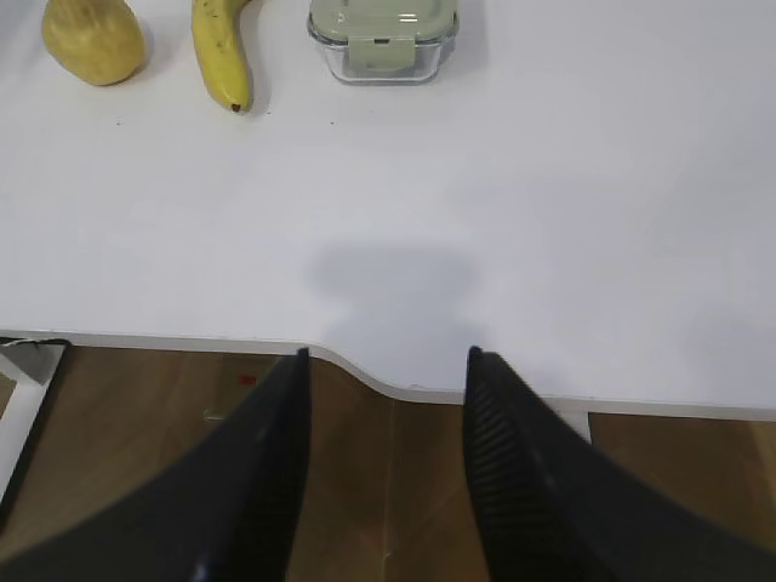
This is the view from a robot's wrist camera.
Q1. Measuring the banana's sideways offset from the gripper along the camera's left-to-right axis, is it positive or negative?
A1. negative

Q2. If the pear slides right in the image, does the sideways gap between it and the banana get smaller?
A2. yes

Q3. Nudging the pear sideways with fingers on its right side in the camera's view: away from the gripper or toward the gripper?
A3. away from the gripper

